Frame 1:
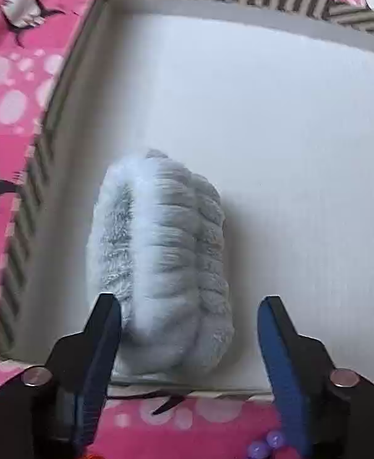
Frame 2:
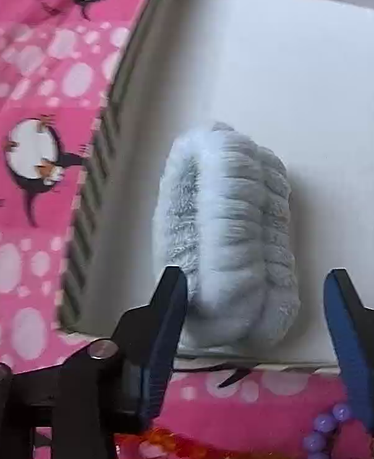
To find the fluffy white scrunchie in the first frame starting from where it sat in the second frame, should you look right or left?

left

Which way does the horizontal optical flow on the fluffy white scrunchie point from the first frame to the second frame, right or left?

right

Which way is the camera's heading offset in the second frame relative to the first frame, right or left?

left

